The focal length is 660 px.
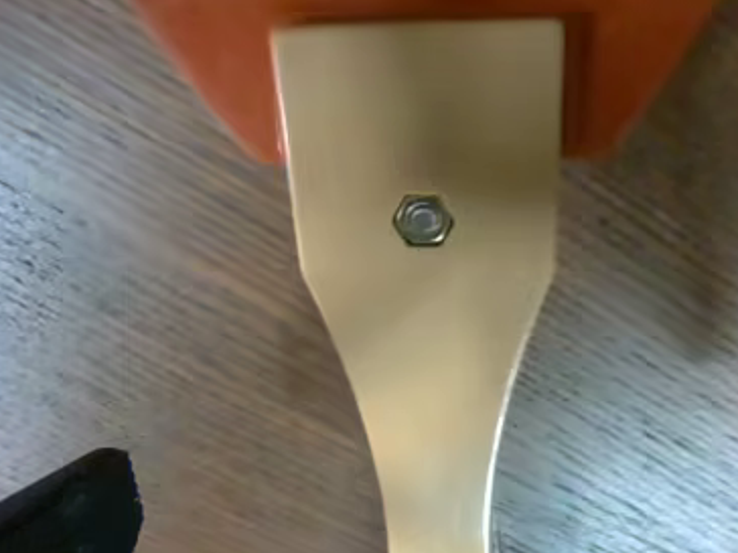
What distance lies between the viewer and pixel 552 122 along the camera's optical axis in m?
0.074

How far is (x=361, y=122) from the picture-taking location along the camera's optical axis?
0.079 m

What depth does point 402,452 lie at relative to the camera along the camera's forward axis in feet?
0.325

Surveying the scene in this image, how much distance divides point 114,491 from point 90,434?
39 millimetres

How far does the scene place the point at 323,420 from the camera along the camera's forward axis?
120 millimetres

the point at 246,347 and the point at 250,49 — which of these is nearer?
the point at 250,49

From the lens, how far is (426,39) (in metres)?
0.073

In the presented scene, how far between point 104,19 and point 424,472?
81 millimetres

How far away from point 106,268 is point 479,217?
66mm

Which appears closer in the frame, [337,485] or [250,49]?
[250,49]

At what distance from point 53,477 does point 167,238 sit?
0.128ft

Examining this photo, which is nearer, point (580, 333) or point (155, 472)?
point (580, 333)

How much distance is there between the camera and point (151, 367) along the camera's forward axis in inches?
4.80

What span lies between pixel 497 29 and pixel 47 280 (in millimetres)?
87

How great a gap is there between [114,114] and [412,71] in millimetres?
51

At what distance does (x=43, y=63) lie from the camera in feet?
0.334

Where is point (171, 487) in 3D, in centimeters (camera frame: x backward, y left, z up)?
(-13.3, 3.7, -4.0)

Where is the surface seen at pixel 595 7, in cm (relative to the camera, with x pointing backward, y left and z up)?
(-7.1, -2.6, 3.1)

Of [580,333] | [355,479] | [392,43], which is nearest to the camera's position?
[392,43]

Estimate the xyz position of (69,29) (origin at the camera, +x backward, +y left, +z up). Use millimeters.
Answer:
(-99, 43, 36)

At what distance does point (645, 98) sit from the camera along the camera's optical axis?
0.246 ft

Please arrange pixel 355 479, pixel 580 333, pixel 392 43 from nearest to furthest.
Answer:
pixel 392 43 → pixel 580 333 → pixel 355 479

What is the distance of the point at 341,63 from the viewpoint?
0.076 meters
